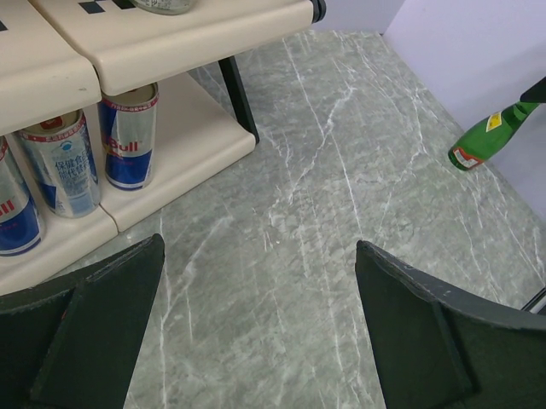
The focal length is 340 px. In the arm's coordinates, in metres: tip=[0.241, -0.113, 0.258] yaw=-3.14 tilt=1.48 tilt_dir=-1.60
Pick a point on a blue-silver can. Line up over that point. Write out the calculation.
Blue-silver can: pixel (21, 226)
Going straight down, the gripper lands at: (186, 350)
Error right in the picture ≈ -0.164 m
Error up in the picture ≈ 0.075 m
Picture right, in the arm's axes = (cos(yaw), sin(yaw)) = (cos(-3.14), sin(-3.14)) = (-1.000, -0.002)
Picture up, in the arm's axes = (-sin(yaw), cos(yaw)) = (0.002, -1.000)
Move = error right · picture right + error up · picture up = -0.164 · (-1.000, -0.002) + 0.075 · (0.002, -1.000) = (0.164, -0.075) m
Target = tip + move = (0.241, -0.113) + (0.164, -0.075) = (0.405, -0.188) m
Length of the move = √(0.164² + (-0.075)²) = 0.180 m
Lined up before the move (within 0.02 m)? 0.180 ≥ 0.02, so no
